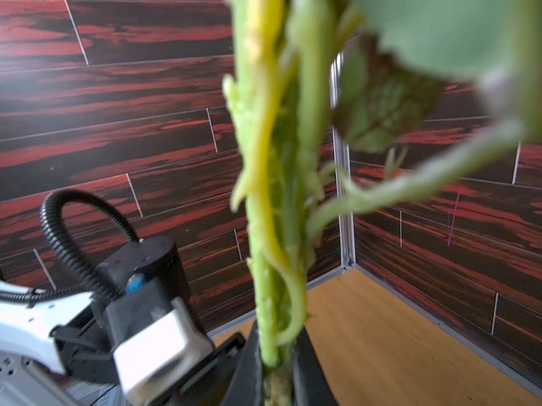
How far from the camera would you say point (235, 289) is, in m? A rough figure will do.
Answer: 0.78 m.
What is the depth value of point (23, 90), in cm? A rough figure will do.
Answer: 46 cm.
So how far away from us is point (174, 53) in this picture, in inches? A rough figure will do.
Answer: 22 in.
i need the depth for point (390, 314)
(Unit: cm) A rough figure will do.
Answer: 66 cm.
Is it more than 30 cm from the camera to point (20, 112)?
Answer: Yes.
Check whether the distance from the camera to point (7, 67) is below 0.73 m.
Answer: Yes.
